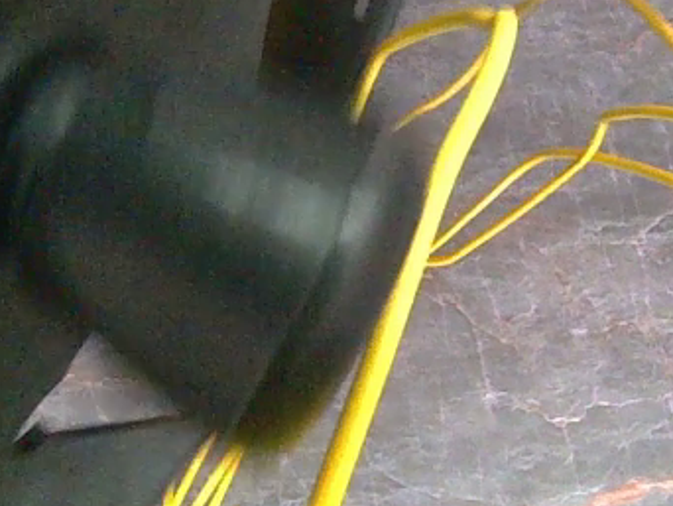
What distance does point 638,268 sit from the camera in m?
0.28

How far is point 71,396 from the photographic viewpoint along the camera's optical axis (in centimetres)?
26.4

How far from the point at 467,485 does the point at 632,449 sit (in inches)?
2.31

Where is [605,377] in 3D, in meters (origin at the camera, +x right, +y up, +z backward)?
(0.094, -0.043, -0.271)

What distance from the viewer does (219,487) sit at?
259 mm

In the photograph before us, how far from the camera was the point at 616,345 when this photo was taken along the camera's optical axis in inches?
10.72

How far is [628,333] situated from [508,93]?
97mm

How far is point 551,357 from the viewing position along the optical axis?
271 millimetres

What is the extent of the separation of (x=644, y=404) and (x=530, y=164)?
0.09 m

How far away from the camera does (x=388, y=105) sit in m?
0.28

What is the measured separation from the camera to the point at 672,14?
0.963 feet

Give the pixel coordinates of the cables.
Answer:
(412,272)

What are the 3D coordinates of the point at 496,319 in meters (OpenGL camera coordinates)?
(0.056, -0.024, -0.273)

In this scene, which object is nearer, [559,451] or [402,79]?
[559,451]

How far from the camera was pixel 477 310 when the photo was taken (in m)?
0.27

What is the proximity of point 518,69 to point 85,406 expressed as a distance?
0.20m
